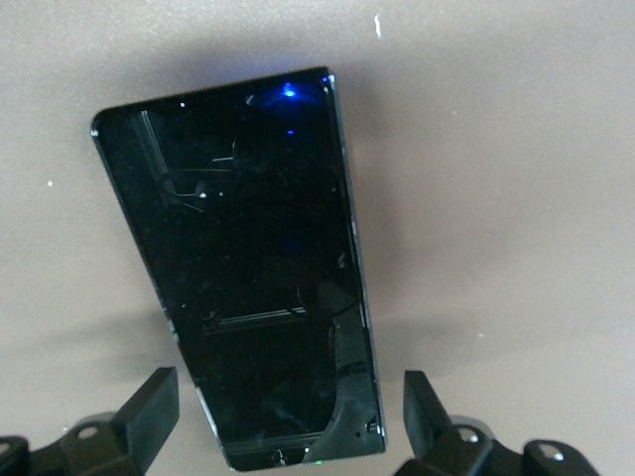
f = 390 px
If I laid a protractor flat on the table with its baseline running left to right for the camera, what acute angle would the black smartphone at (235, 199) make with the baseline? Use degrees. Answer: 80
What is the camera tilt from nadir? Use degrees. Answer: 26
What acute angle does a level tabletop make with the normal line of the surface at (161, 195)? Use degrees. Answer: 88
